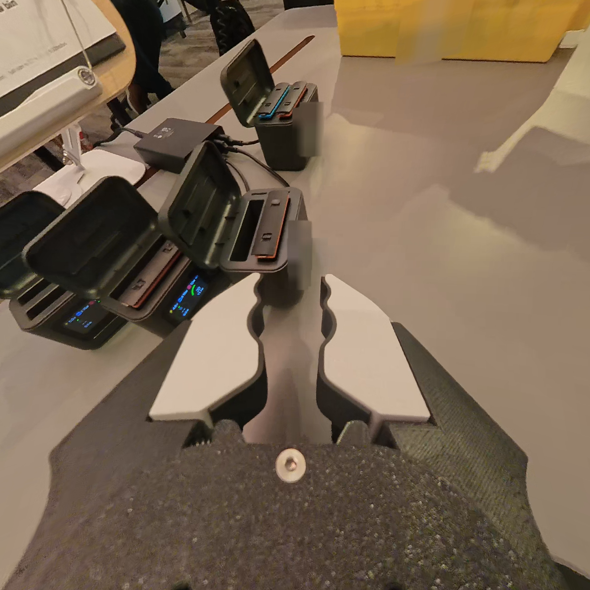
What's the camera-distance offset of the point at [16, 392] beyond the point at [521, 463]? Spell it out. eight centimetres
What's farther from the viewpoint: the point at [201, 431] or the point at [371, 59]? the point at [371, 59]
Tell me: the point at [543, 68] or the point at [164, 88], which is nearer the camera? the point at [543, 68]
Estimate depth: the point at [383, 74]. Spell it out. thirty-four centimetres
